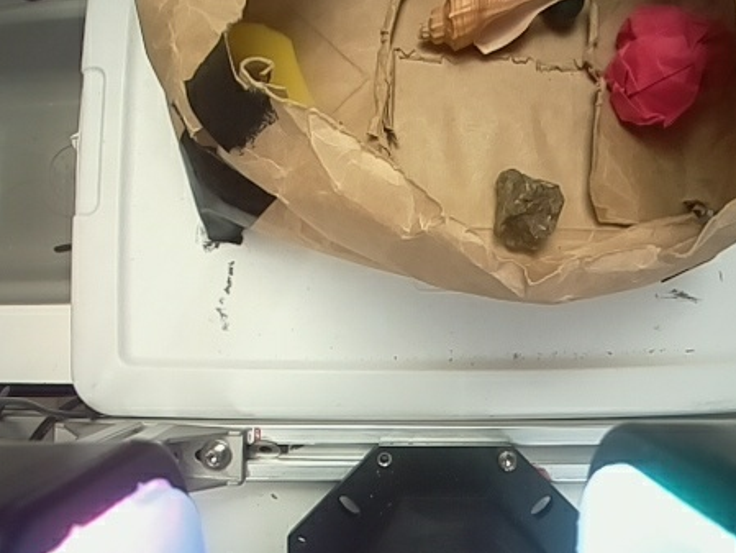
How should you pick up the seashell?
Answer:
Gently, with a light grip.
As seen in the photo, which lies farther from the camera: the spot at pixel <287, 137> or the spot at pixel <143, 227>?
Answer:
The spot at pixel <143, 227>.
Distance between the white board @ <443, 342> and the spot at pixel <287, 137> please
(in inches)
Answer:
6.1 in.
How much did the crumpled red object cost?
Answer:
I can't tell its price from the photo.
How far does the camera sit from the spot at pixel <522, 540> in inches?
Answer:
9.0 in.
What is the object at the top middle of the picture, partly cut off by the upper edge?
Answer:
It looks like a spiral seashell.
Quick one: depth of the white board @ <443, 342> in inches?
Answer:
11.3 in.
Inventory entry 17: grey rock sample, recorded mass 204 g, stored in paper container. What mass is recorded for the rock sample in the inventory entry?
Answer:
The recorded mass is 204 g.
